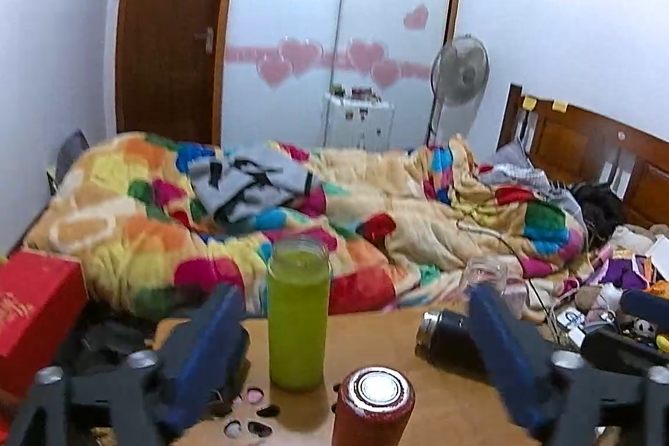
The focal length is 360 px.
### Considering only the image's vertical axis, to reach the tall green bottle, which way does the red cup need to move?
up

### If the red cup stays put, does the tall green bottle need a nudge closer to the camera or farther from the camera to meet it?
closer

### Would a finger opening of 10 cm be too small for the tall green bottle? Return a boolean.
false

